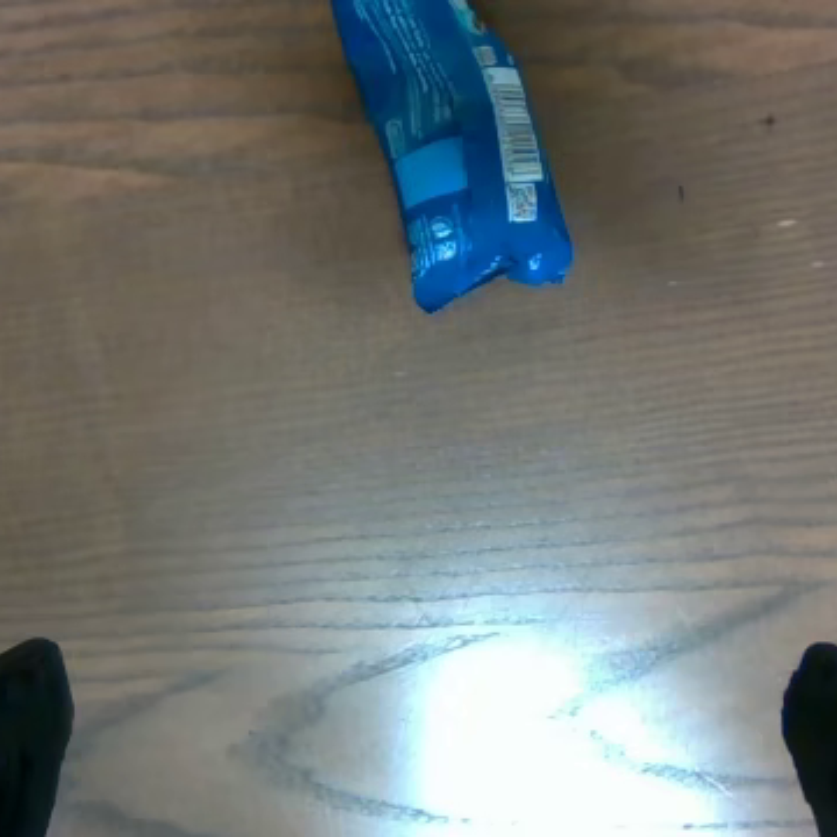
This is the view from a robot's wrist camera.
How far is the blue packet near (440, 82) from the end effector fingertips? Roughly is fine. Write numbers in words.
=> One hundred ninety-five millimetres
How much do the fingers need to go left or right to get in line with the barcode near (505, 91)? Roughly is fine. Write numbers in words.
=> Twenty-six millimetres right
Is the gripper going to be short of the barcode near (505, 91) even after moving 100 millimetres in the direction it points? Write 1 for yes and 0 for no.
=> 1
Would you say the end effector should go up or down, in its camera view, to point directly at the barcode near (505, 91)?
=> Up
